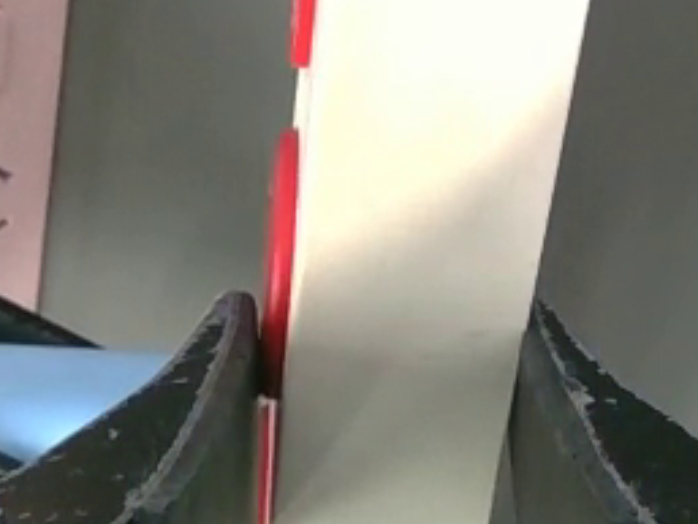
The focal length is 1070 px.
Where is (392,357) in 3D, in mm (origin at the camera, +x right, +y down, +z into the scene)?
(5, 10, 121)

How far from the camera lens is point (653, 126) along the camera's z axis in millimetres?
173

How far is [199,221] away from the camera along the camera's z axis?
0.230 m

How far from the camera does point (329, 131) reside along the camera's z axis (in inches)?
4.44

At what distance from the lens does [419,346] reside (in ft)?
0.394

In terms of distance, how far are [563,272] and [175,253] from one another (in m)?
0.089

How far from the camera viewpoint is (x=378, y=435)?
124 millimetres

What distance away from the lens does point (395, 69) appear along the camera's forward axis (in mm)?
110

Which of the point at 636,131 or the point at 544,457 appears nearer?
the point at 544,457

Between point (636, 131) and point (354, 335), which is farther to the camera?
point (636, 131)

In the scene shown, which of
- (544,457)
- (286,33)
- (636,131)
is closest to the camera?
(544,457)

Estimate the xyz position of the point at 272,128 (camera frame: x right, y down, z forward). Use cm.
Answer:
(-1.5, -2.7, 21.4)

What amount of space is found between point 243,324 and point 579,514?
0.176 ft

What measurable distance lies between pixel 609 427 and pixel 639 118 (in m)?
0.090

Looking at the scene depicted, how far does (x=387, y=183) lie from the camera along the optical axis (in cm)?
11.4

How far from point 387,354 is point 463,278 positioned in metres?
0.012

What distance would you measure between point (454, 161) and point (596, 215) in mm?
76

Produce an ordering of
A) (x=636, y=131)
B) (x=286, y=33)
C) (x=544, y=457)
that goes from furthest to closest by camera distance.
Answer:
(x=286, y=33) → (x=636, y=131) → (x=544, y=457)

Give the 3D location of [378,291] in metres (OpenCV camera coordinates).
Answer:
(0.003, 0.003, 0.118)

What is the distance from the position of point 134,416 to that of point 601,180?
10.5 cm

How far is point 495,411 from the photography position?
123mm

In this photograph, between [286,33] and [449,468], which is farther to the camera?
[286,33]

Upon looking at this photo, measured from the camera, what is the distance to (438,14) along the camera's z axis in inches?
4.22
